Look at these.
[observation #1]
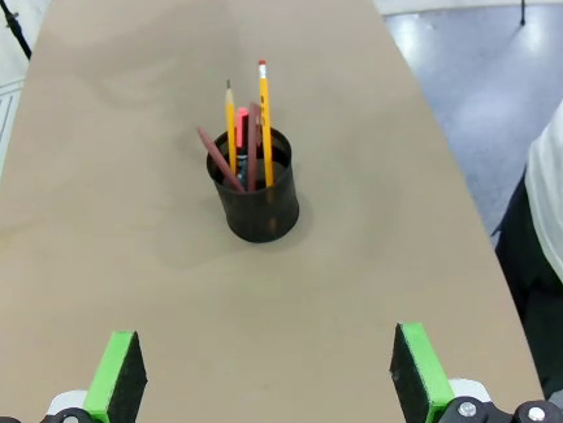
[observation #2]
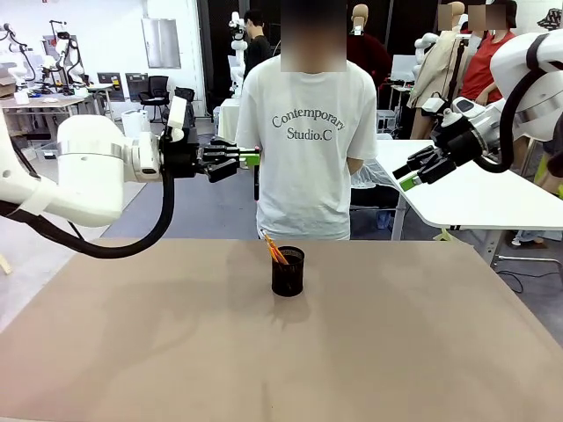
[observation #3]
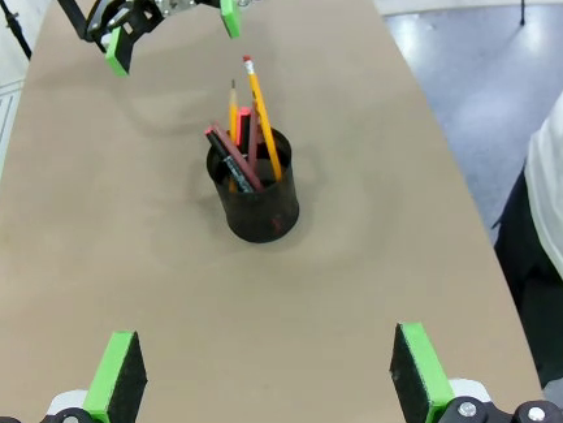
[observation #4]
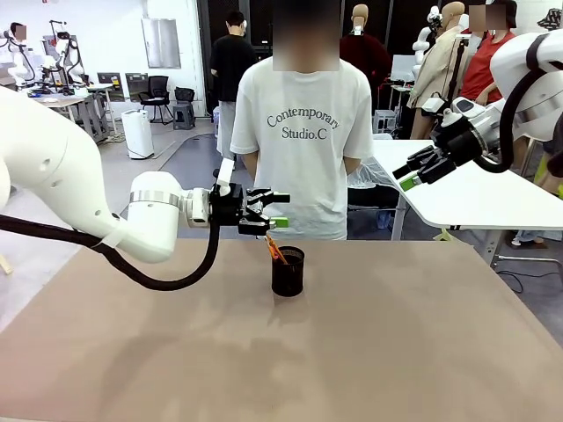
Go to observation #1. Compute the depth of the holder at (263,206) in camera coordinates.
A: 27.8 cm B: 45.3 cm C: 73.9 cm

B

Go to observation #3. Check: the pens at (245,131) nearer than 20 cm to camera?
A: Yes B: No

B

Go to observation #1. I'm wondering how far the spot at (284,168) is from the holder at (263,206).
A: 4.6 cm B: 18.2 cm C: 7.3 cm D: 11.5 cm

A

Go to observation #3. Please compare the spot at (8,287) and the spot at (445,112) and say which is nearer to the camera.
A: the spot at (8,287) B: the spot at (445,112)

A

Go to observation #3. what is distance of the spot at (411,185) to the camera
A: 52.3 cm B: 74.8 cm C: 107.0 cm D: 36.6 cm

A

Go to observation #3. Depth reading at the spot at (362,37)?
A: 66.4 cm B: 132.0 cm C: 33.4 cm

A

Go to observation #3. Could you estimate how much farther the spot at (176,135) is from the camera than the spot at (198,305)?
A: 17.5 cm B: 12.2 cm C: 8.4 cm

B

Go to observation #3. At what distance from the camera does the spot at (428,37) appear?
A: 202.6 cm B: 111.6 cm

A

